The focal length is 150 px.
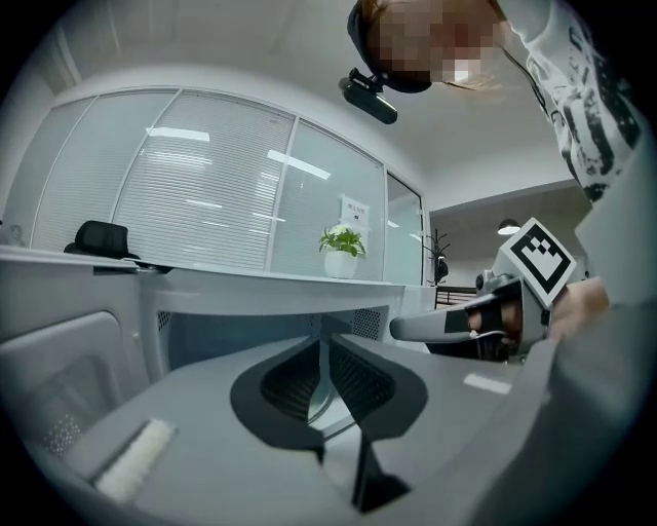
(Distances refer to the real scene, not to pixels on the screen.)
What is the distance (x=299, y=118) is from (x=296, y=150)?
37.4cm

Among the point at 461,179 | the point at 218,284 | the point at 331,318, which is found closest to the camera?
the point at 218,284

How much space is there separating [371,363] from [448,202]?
2675mm

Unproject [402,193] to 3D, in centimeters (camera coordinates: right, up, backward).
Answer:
(106.7, 91.6, -189.9)

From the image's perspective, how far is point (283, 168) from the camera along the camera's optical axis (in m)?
1.017

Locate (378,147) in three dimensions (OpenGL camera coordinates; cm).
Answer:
(64.5, 137.2, -158.2)

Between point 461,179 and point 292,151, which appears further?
point 461,179

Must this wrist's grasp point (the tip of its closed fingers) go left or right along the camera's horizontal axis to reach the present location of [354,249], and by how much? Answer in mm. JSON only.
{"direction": "right", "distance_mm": 64}

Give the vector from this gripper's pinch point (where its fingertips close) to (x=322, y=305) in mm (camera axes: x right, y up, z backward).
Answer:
(-11, 4, -52)

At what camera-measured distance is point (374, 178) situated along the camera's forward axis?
1.515 m

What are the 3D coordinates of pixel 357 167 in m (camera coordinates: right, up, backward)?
(0.325, 0.923, -1.396)

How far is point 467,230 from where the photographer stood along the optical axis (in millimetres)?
2166

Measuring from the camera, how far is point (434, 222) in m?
2.364

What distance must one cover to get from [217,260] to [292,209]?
59.3 centimetres

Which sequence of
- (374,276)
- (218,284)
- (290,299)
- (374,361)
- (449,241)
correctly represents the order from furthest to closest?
(449,241), (374,276), (290,299), (218,284), (374,361)

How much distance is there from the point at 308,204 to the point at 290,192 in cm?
16.3

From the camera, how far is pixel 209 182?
0.767 meters

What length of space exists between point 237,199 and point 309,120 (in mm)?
1007

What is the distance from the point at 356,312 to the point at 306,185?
3.546 ft

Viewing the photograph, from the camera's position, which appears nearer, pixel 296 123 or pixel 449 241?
pixel 296 123

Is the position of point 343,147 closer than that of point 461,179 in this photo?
Yes

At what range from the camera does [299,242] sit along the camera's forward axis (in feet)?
3.512

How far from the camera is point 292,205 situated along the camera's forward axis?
1047 mm

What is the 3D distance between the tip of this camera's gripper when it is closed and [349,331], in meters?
0.209

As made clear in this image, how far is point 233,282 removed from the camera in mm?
112

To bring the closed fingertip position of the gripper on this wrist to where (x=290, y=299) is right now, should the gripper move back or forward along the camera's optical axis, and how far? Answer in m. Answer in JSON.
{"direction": "forward", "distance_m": 0.030}

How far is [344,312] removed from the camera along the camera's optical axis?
1.040 ft
